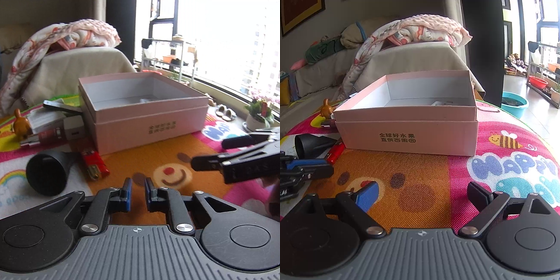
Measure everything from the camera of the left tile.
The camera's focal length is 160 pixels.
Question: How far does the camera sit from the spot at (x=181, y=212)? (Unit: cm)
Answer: 7.2

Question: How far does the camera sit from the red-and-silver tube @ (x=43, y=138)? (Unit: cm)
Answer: 22.2

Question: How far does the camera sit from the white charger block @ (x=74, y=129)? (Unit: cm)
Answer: 24.0

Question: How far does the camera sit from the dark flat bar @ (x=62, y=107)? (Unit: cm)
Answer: 28.9

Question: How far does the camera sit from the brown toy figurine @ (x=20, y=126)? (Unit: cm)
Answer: 21.5

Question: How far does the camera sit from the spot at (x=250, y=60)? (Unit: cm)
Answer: 164.9

